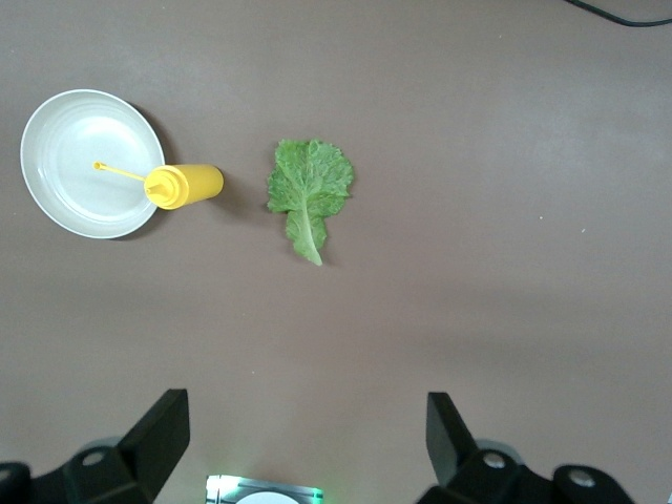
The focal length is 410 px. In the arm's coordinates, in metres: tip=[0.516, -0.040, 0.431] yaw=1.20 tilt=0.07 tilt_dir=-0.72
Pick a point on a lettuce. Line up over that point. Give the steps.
Lettuce: pixel (307, 193)
Spot straight below the gripper: (335, 239)
Error right in the image ≈ -0.038 m
Error up in the image ≈ 0.068 m
Image right, in the arm's axes = (cos(yaw), sin(yaw)) = (cos(1.20), sin(1.20)) = (0.362, 0.932)
Image up, in the arm's axes = (-sin(yaw), cos(yaw)) = (-0.932, 0.362)
Move = error right × image right + error up × image up = -0.038 × (0.362, 0.932) + 0.068 × (-0.932, 0.362) = (-0.077, -0.011) m
Goal = tip + move = (0.516, -0.040) + (-0.077, -0.011) = (0.439, -0.051) m
Distance to move = √((-0.077)² + (-0.011)²) = 0.078 m
Lined up before moving (within 0.02 m)? 0.078 ≥ 0.02, so no
